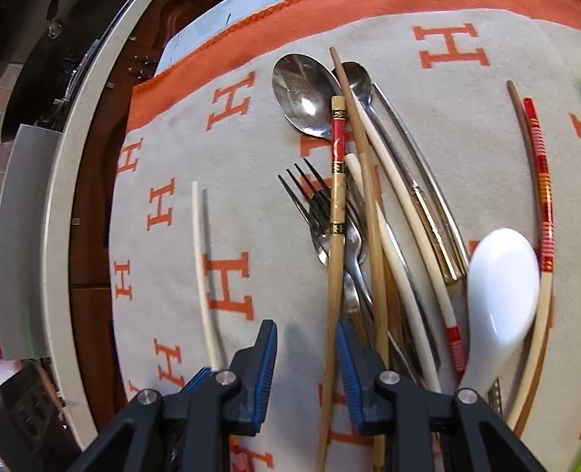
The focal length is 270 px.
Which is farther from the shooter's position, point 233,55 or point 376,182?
point 233,55

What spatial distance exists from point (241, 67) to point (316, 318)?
0.670 feet

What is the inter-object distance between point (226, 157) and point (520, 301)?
19.4 cm

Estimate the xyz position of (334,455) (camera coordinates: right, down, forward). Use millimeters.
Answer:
(25, 131, 115)

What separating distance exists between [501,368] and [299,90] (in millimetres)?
173

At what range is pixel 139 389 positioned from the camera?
0.227m

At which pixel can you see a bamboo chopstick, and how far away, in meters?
[334, 264], 0.120 meters

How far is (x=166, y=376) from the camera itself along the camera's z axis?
19.8 cm

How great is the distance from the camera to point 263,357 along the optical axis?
0.288ft

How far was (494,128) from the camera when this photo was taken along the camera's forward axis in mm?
95

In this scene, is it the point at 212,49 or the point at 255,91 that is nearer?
the point at 255,91

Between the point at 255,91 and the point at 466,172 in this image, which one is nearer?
the point at 466,172

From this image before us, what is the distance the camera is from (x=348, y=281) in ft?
0.398

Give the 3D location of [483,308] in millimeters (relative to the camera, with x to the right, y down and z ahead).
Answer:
(76, 27, 81)

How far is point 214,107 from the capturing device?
0.198 m

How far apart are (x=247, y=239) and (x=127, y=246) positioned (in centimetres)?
17.1

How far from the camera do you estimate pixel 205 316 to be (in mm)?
173

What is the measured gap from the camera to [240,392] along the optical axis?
7.0cm
